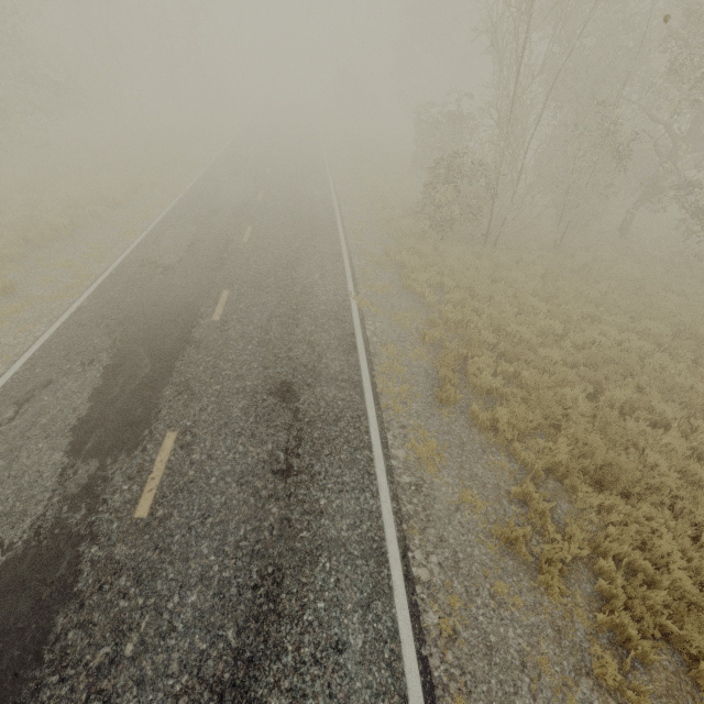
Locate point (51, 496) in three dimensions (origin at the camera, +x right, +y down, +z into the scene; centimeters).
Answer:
(-443, 213, 518)

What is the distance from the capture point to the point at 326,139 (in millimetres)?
32531

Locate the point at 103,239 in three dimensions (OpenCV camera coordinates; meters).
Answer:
(-8.84, -4.02, 12.55)

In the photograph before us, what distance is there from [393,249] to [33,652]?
1277 centimetres

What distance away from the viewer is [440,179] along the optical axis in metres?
13.9

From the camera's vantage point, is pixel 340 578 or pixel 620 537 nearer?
pixel 340 578

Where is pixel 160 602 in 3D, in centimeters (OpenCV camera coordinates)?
(-235, 306, 430)

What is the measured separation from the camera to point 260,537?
5.00m

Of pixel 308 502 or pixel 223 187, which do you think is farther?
pixel 223 187

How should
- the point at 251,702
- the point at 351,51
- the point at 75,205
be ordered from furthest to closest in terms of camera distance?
the point at 351,51
the point at 75,205
the point at 251,702

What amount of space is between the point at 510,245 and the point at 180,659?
53.2 feet

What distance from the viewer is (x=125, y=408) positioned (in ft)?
21.4

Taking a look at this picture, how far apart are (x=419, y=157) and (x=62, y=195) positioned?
19.1 m

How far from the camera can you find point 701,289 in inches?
513

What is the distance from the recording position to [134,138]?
81.4ft

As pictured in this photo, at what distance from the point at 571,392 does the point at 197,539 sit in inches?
313

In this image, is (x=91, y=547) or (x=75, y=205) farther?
(x=75, y=205)

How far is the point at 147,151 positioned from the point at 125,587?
83.3 feet

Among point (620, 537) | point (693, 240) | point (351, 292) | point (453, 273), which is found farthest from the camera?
point (693, 240)

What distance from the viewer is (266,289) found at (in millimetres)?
10258

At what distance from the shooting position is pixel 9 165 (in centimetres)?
1764

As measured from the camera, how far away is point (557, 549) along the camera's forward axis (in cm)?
503
